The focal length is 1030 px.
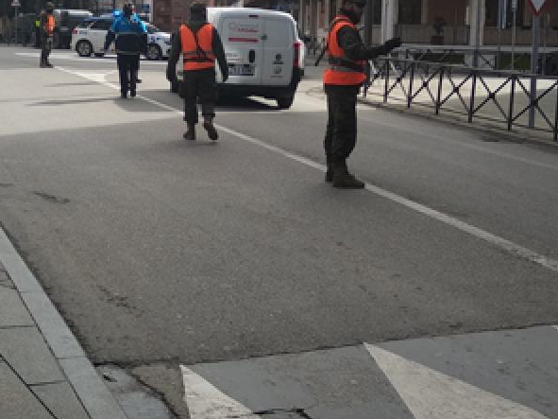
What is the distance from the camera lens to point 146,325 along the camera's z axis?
5.52 m

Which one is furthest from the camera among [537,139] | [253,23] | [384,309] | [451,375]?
[253,23]

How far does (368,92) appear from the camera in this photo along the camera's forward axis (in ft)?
79.4

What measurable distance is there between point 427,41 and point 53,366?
50953 millimetres

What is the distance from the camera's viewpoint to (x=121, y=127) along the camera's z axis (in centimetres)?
1474

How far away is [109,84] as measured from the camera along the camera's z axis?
919 inches

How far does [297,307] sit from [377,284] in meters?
0.76

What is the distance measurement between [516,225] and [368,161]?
3.92 meters

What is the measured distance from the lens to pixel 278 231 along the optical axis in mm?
7958

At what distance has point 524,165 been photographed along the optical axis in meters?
12.9

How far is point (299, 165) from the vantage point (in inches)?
459

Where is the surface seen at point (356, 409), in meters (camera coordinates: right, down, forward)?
(0.33, 0.86, 4.51)

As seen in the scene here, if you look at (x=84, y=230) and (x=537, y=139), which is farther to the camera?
(x=537, y=139)

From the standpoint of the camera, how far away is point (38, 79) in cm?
2390

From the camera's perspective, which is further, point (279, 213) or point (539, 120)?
point (539, 120)

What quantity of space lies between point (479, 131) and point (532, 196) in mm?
7154

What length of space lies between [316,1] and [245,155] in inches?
2313

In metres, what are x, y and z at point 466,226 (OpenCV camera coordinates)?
(1.51, 0.13, 8.39)

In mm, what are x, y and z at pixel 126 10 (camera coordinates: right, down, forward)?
(-2759, -3578, 18314)

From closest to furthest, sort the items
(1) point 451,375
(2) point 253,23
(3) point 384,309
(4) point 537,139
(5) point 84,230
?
(1) point 451,375
(3) point 384,309
(5) point 84,230
(4) point 537,139
(2) point 253,23

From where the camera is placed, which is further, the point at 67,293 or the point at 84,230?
the point at 84,230

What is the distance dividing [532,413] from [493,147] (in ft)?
35.3

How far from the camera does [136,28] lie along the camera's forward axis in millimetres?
18461
